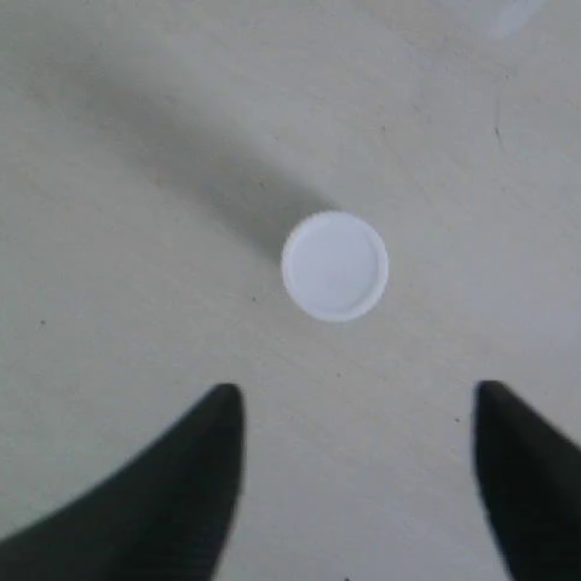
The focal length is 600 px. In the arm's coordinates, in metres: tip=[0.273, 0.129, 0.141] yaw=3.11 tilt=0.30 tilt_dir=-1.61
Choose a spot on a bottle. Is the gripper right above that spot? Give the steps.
Bottle: pixel (334, 265)
Where the gripper would land: (356, 318)
Offset right in the image ≈ -0.009 m
Offset up in the image ≈ 0.028 m
Image right, in the arm's axes = (cos(yaw), sin(yaw)) = (cos(3.11), sin(3.11)) = (-1.000, 0.032)
Image up, in the arm's axes = (-sin(yaw), cos(yaw)) = (-0.032, -1.000)
Move = offset right × image right + offset up × image up = -0.009 × (-1.000, 0.032) + 0.028 × (-0.032, -1.000) = (0.008, -0.028) m
Target = tip + move = (0.273, 0.129) + (0.008, -0.028) = (0.281, 0.101) m
Length of the move = √(0.008² + (-0.028)²) = 0.029 m
Lined up (within 0.02 m)? 0.029 ≥ 0.02, so no
